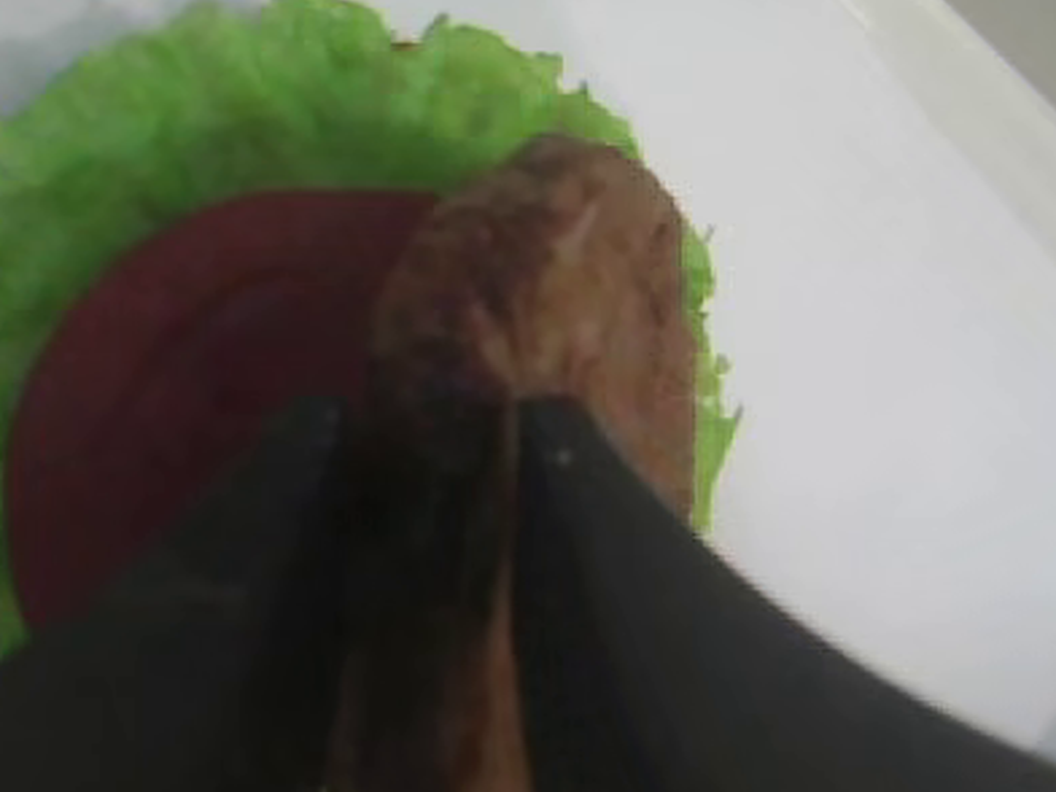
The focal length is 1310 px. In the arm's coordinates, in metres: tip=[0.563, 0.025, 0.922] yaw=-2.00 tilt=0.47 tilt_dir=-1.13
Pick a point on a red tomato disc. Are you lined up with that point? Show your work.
Red tomato disc: pixel (233, 319)
Where the gripper would land: (436, 495)
Error right in the image ≈ -0.009 m
Error up in the image ≈ 0.011 m
Image right, in the arm's axes = (cos(yaw), sin(yaw)) = (cos(-2.00), sin(-2.00)) = (-0.416, -0.909)
Image up, in the arm's axes = (-sin(yaw), cos(yaw)) = (0.909, -0.416)
Move = error right × image right + error up × image up = -0.009 × (-0.416, -0.909) + 0.011 × (0.909, -0.416) = (0.014, 0.004) m
Goal = tip + move = (0.563, 0.025) + (0.014, 0.004) = (0.577, 0.029) m
Length of the move = √(0.014² + 0.004²) = 0.015 m
Lined up (within 0.02 m)? 0.015 < 0.02, so yes
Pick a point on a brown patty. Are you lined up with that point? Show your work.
Brown patty: pixel (532, 286)
Where the gripper would land: (436, 495)
Error right in the image ≈ 0.010 m
Error up in the image ≈ 0.019 m
Image right, in the arm's axes = (cos(yaw), sin(yaw)) = (cos(-2.00), sin(-2.00)) = (-0.416, -0.909)
Image up, in the arm's axes = (-sin(yaw), cos(yaw)) = (0.909, -0.416)
Move = error right × image right + error up × image up = 0.010 × (-0.416, -0.909) + 0.019 × (0.909, -0.416) = (0.013, -0.017) m
Goal = tip + move = (0.563, 0.025) + (0.013, -0.017) = (0.576, 0.008) m
Length of the move = √(0.013² + (-0.017)²) = 0.021 m
Lined up (within 0.02 m)? 0.021 ≥ 0.02, so no
